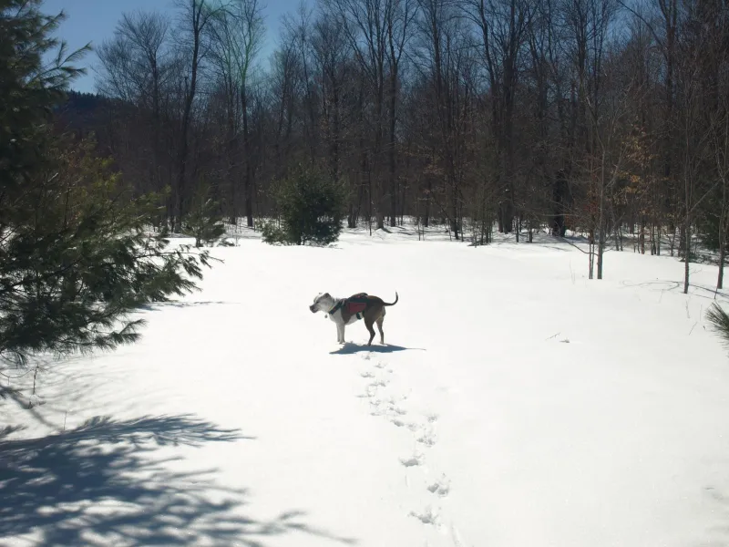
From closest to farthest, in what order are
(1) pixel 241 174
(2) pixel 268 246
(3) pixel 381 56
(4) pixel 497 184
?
(2) pixel 268 246 → (4) pixel 497 184 → (3) pixel 381 56 → (1) pixel 241 174

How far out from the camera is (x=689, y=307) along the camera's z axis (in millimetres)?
11031

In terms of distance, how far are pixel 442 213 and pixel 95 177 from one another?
1192 inches

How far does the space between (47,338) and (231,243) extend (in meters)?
16.4

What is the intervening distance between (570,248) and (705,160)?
10.1 metres

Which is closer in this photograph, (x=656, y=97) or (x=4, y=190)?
(x=4, y=190)

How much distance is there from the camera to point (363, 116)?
122 feet

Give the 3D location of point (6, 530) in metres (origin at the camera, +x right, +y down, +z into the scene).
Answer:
(-1.86, 1.33, 2.96)

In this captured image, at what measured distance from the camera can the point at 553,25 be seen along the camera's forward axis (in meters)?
30.0

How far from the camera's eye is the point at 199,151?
3319 cm

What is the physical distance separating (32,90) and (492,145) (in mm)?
23633

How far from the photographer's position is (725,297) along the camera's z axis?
1236cm

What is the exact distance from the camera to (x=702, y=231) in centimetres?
2005

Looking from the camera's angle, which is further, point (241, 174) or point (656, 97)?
point (241, 174)

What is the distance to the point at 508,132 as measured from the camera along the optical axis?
3061 centimetres

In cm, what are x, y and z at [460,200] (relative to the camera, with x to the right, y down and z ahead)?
(455, -347, 2688)

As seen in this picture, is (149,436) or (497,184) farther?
(497,184)

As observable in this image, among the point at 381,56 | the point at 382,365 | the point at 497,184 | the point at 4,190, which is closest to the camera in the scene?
the point at 4,190

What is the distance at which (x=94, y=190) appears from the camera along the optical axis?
5.45 metres

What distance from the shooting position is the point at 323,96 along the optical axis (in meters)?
34.9

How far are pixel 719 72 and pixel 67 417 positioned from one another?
14.5 meters

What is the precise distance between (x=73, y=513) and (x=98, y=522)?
0.69 feet

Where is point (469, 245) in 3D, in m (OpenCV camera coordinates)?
(4.59, -1.21, 24.77)
